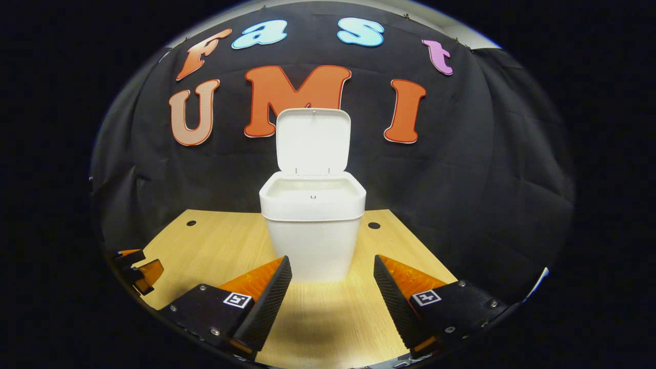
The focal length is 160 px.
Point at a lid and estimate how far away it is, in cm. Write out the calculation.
Location: (313, 129)
Edge pixels: (275, 141), (349, 141)
Span in the image = 349 - 275 = 74 px
True span ≈ 18.7 cm
Depth = focal length · true span / span in the image = 160 · 18.7 / 74 = 40.4 cm
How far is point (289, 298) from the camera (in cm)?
29.8
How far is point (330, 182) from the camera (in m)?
0.42
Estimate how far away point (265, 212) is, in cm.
25.3
